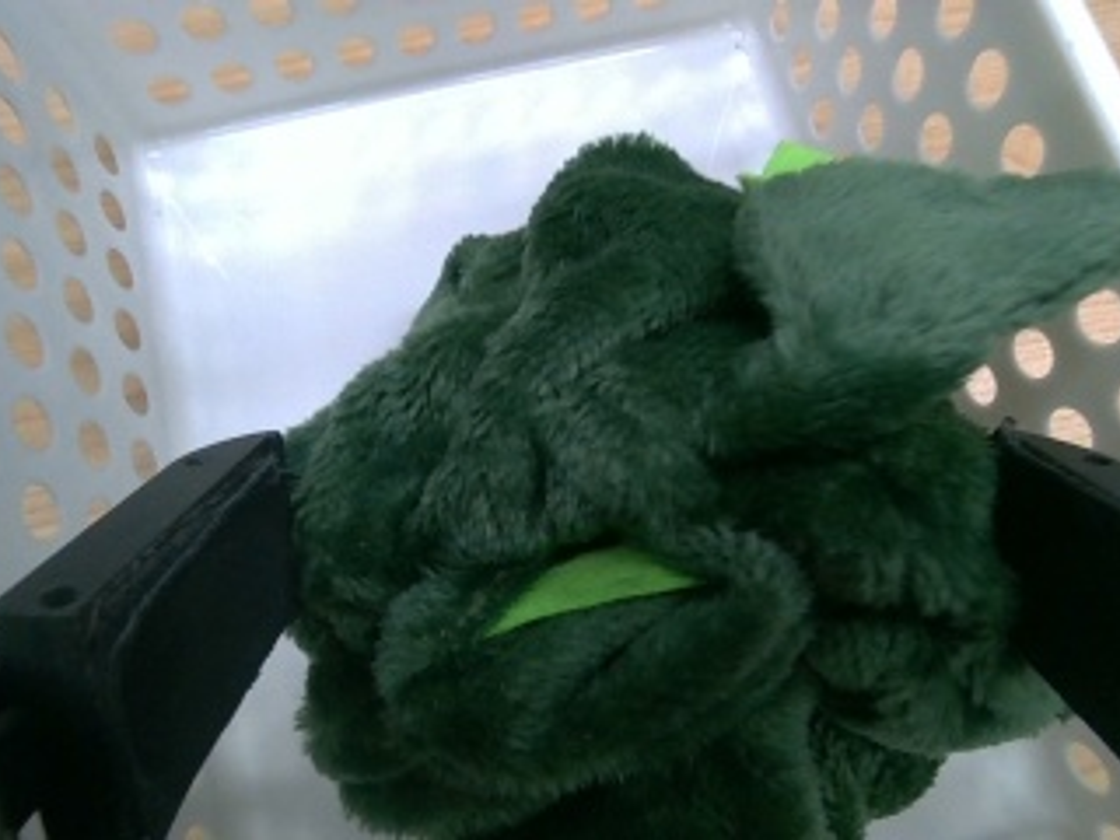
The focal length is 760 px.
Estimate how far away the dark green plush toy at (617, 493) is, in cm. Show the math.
Real size ≈ 7.4 cm
Opposite edges: (296, 467), (987, 523)
Size in pixels = √((987 - 296)² + (523 - 467)²) = 693 px
Distance = focal length × real size / size in pixels = 760 × 7.4 / 693 = 8.1 cm
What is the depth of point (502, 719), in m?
0.080
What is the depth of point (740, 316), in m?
0.087
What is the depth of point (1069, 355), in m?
0.119
